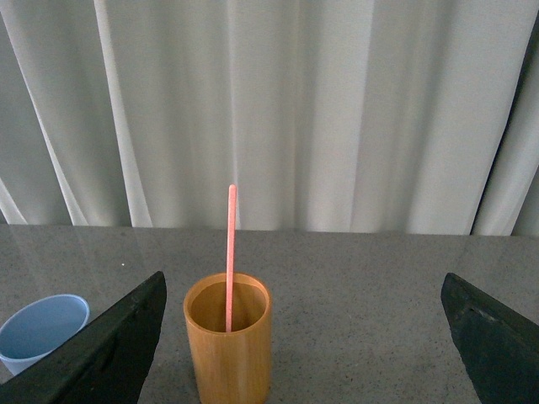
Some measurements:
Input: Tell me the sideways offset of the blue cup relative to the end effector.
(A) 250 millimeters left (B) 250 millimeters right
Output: (A) 250 millimeters left
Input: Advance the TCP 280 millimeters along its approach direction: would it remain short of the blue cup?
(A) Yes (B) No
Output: (B) No
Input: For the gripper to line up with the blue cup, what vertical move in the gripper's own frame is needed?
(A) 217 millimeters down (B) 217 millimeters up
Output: (A) 217 millimeters down
